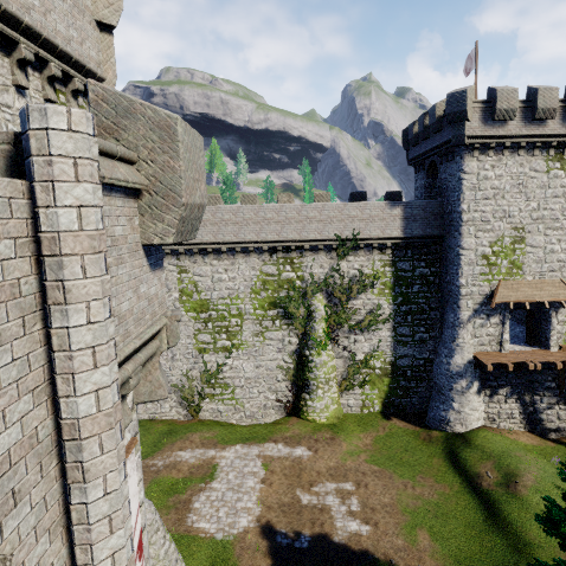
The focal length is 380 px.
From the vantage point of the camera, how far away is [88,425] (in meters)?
4.30

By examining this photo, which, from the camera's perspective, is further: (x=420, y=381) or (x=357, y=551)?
(x=420, y=381)

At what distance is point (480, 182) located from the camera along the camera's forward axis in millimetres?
23448

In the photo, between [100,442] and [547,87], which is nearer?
[100,442]

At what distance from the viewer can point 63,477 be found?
4.50m

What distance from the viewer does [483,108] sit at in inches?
873

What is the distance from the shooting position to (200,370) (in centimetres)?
2962

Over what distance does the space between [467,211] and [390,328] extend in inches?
400

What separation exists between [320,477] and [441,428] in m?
9.52

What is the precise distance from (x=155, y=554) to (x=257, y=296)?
1684cm

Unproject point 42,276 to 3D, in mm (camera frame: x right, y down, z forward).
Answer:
(-2431, -83, 4074)

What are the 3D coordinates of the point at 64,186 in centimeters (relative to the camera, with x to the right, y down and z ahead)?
(-213, -97, 387)

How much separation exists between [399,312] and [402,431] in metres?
8.57

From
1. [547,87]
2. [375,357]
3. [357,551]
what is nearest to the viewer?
[357,551]

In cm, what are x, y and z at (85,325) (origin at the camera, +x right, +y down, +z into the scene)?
(-203, 42, 416)

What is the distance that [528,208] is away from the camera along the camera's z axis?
23605 millimetres

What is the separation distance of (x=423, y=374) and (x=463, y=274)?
8.96 metres

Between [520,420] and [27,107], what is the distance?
104 feet

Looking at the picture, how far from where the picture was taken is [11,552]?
3760 mm

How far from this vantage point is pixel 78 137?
12.8 ft

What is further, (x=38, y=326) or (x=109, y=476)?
(x=109, y=476)

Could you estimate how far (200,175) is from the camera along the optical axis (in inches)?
250

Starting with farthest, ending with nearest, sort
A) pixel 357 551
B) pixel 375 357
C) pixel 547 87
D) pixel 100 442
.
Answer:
pixel 375 357 → pixel 547 87 → pixel 357 551 → pixel 100 442
